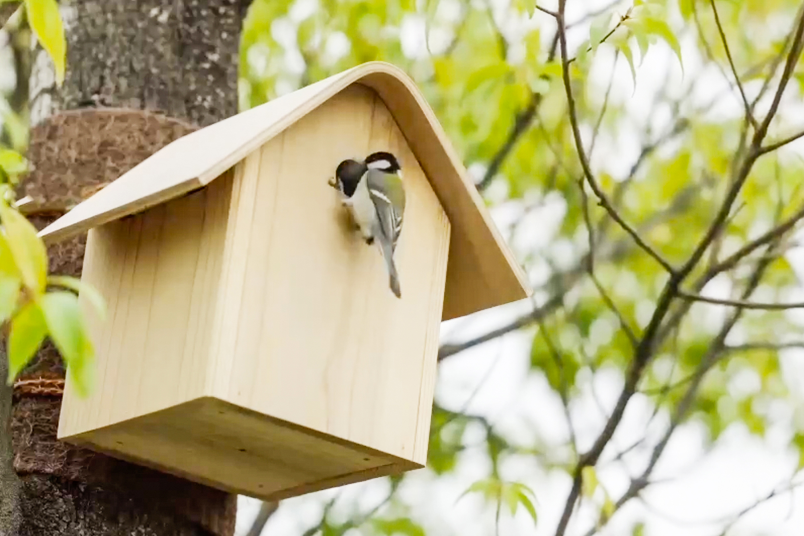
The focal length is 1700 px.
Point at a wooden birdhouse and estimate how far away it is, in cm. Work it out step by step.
Pixel: (281, 296)
Edge pixels: (108, 453), (446, 139)
Span in the image = √((446 - 108)² + (453 - 139)²) = 461 px
True span ≈ 37.5 cm
Distance from the camera = focal length × true span / span in the image = 1700 × 37.5 / 461 = 138.3 cm
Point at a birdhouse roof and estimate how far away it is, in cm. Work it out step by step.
Pixel: (264, 122)
Edge pixels: (63, 215), (481, 203)
Span in the image = √((481 - 63)² + (215 - 203)²) = 418 px
True span ≈ 35.5 cm
Distance from the camera = focal length × true span / span in the image = 1700 × 35.5 / 418 = 144.4 cm
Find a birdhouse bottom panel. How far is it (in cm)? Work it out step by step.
Pixel: (241, 450)
Edge pixels: (65, 438), (419, 467)
Span in the image = √((419 - 65)² + (467 - 438)²) = 355 px
True span ≈ 29.5 cm
Distance from the camera = focal length × true span / span in the image = 1700 × 29.5 / 355 = 141.3 cm
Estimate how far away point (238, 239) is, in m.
1.318
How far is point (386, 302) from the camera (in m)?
1.414
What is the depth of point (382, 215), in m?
1.377
